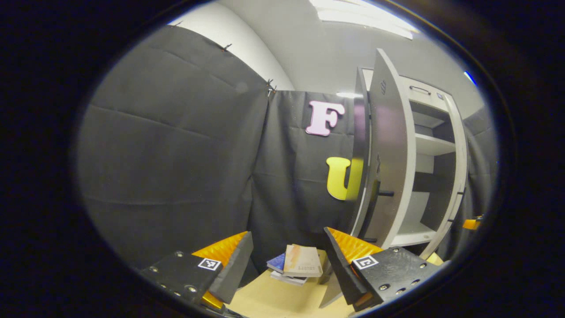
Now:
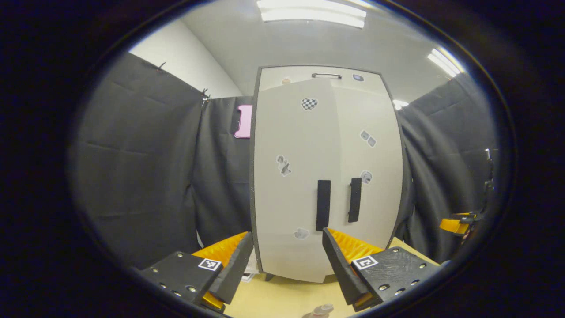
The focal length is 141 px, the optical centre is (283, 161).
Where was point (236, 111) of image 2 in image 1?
[307, 106]
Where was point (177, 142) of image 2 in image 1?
[243, 128]
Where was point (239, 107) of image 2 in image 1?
[310, 102]
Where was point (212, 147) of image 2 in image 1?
[280, 139]
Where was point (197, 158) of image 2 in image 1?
[263, 149]
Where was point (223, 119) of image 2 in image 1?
[293, 112]
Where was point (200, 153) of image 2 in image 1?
[266, 143]
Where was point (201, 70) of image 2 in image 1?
[260, 60]
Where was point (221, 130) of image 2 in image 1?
[291, 124]
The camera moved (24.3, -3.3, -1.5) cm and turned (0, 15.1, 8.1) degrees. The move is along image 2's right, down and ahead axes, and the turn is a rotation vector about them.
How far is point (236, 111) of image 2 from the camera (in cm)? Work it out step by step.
Match in image 1: (307, 106)
Lens distortion: too large to triangulate
Depth by eye ≈ 108.3 cm
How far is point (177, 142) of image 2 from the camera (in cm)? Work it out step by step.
Match in image 1: (243, 128)
Lens distortion: too large to triangulate
Depth by eye ≈ 79.6 cm
